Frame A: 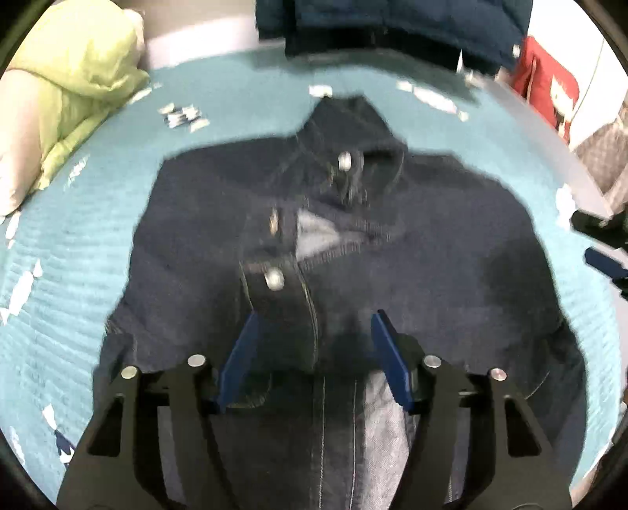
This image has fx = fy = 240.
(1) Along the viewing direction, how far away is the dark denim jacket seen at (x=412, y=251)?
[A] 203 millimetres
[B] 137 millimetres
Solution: A
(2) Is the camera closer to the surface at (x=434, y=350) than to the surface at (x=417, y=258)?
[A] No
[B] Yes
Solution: B
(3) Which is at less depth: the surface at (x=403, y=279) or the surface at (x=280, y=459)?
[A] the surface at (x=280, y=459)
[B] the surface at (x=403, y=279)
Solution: A
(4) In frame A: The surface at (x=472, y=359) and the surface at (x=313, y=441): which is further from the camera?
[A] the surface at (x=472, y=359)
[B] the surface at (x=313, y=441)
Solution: A
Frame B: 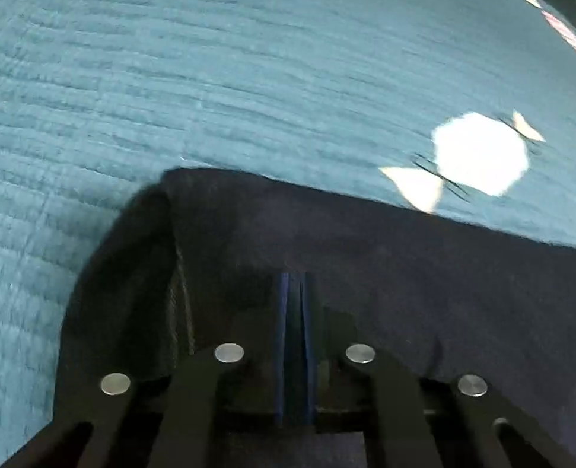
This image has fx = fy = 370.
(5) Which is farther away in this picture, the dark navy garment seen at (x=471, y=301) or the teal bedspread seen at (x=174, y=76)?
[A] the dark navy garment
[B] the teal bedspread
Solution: B
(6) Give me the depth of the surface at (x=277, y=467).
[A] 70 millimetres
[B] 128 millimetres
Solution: B
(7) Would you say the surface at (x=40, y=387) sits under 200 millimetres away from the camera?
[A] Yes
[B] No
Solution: A
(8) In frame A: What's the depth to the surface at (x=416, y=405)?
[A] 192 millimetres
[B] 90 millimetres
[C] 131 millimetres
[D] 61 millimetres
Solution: D
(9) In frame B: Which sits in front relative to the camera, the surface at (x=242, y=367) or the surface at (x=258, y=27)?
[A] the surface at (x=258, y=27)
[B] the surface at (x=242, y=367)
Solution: B
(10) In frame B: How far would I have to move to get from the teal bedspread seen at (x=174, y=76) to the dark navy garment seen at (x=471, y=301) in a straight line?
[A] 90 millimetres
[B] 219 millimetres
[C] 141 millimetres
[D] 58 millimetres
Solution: B
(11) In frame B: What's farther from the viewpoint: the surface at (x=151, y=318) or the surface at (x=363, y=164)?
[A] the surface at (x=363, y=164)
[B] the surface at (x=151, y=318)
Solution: A
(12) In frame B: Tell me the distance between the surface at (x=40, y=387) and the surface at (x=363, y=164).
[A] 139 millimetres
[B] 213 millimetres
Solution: B
